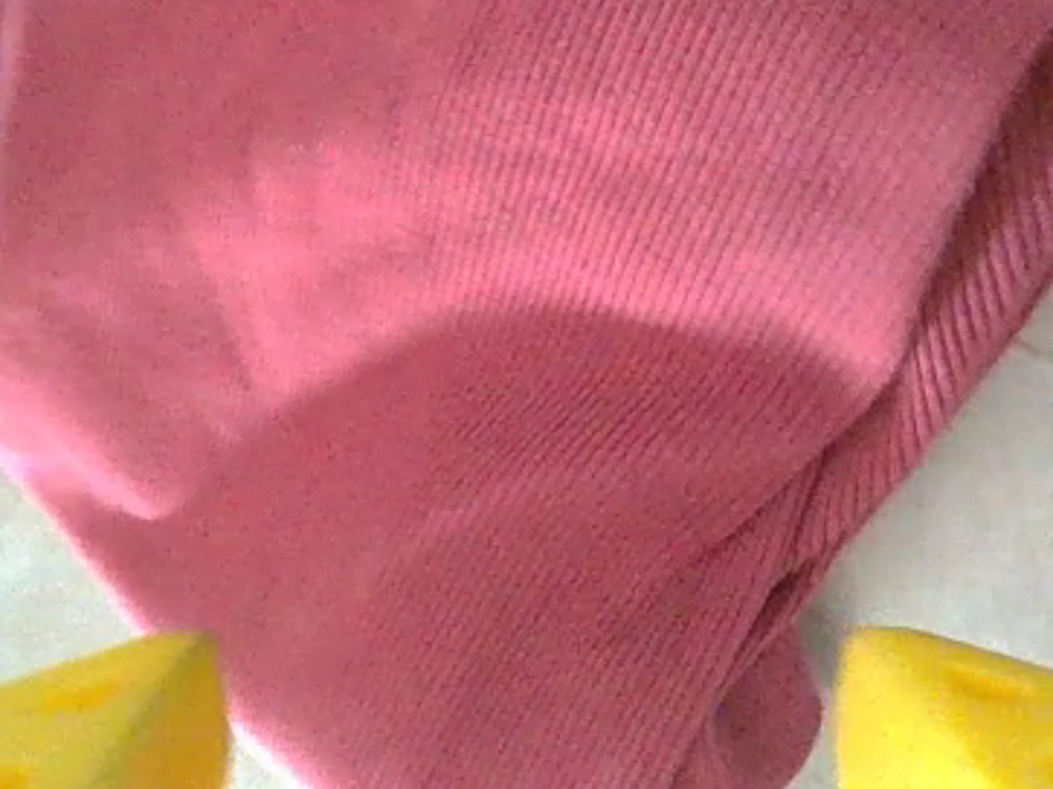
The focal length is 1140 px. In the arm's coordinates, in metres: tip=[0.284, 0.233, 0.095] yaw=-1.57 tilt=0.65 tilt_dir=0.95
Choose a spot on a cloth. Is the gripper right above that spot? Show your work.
Cloth: pixel (465, 204)
Where the gripper would land: (776, 501)
Error right in the image ≈ -0.036 m
Error up in the image ≈ 0.037 m
Image right, in the arm's axes = (cos(yaw), sin(yaw)) = (cos(-1.57), sin(-1.57)) = (0.001, -1.000)
Image up, in the arm's axes = (-sin(yaw), cos(yaw)) = (1.000, 0.001)
Move = error right × image right + error up × image up = -0.036 × (0.001, -1.000) + 0.037 × (1.000, 0.001) = (0.037, 0.036) m
New position = tip + move = (0.284, 0.233) + (0.037, 0.036) = (0.321, 0.269) m
Length of the move = √(0.037² + 0.036²) = 0.052 m
Lined up (within 0.02 m)? 0.052 ≥ 0.02, so no
